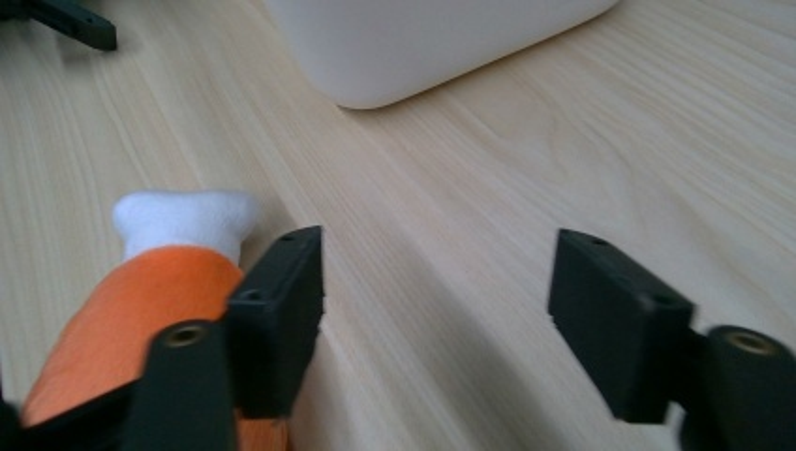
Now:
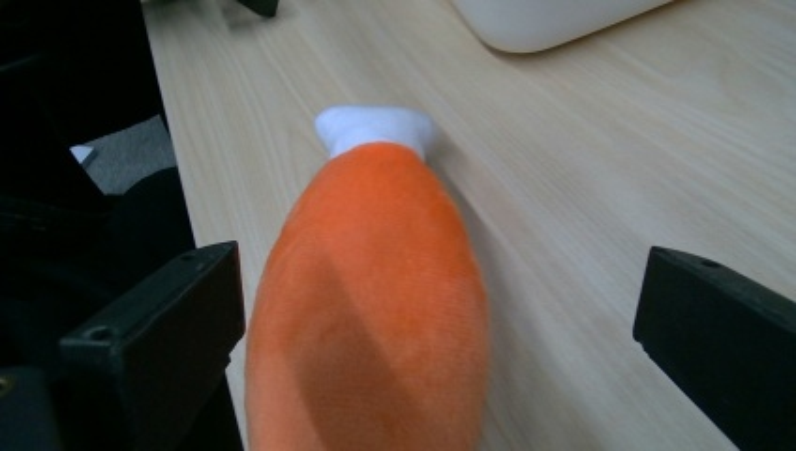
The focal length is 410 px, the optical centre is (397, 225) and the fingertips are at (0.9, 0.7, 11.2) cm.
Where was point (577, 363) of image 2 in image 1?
out of view
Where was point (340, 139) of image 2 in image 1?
[132, 238]
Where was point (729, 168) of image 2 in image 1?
[548, 244]
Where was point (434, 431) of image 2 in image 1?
out of view
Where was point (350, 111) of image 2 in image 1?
[148, 201]
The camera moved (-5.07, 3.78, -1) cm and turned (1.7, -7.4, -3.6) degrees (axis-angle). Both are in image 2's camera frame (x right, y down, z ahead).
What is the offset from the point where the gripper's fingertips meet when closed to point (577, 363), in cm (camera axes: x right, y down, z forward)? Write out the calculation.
Match in image 1: out of view, so can't triangulate
Depth: about 13.4 cm
Right of the camera = (x - centre x) * depth / focal length = (577 - 397) * 13.4 / 410 = 5.9 cm
Down from the camera = (y - centre y) * depth / focal length = (363 - 225) * 13.4 / 410 = 4.5 cm
Offset = (right, down, depth) - fingertips = (5.9, 4.5, 13.4) - (0.9, 0.7, 11.2) = (5.0, 3.8, 2.2) cm
Between the fingers? no
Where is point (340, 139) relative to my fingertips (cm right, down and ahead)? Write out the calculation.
Match in image 1: (132, 238)
Lens distortion: small
Without the rotation = (132, 238) rotated by (-1.7, 7.4, 3.6) degrees = (201, 235)
Shift in x = 201 - 340 = -139 px
Pixels from centre = 201 - 397 = -196 px
Depth = (focal length * move right - pixels from centre * move ahead) / shift = (410 * (-5.07) - (-196) * (-1)) / (-139) = (-2078.7 - 196) / (-139) = -2274.7 / (-139) = 16.4 cm
Right of the camera = (x - centre x) * depth / focal length = (340 - 397) * 16.4 / 410 = -2.3 cm
Down from the camera = (y - centre y) * depth / focal length = (139 - 225) * 16.4 / 410 = -3.4 cm
Offset = (right, down, depth) - fingertips = (-2.3, -3.4, 16.4) - (0.9, 0.7, 11.2) = (-3.2, -4.1, 5.2) cm
Between the fingers? no
